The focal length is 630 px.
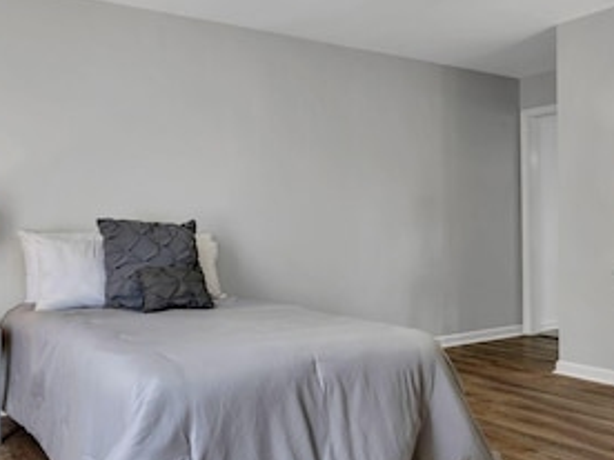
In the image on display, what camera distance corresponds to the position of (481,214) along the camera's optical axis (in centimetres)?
586

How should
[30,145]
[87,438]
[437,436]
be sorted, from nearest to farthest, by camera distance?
1. [87,438]
2. [437,436]
3. [30,145]

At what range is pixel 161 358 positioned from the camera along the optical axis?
1956 mm

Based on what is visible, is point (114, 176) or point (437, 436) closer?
point (437, 436)

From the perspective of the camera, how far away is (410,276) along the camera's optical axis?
536 cm

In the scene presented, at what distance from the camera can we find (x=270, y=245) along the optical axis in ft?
14.6

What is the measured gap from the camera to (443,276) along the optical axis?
5593 millimetres

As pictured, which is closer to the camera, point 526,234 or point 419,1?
point 419,1

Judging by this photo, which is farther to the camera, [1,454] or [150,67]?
[150,67]

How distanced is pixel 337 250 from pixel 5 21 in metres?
2.78

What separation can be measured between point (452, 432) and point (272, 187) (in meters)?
2.40

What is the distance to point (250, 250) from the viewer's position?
434 cm

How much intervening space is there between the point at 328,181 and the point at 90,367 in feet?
9.82

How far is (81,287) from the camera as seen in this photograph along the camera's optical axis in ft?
9.97

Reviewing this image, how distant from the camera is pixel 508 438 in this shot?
10.8 feet

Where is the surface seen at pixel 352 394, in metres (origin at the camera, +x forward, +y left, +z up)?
(2.14, -0.13, -0.54)

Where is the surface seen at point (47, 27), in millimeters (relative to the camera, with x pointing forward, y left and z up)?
(3378, 1472, 1147)

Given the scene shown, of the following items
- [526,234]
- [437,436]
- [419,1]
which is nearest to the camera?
[437,436]

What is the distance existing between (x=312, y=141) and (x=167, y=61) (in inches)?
50.4

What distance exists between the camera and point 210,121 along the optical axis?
4.11m

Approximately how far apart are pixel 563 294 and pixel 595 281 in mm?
220

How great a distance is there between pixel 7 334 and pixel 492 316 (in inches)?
170

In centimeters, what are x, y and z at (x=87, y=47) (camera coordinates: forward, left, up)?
(354, 129, 107)
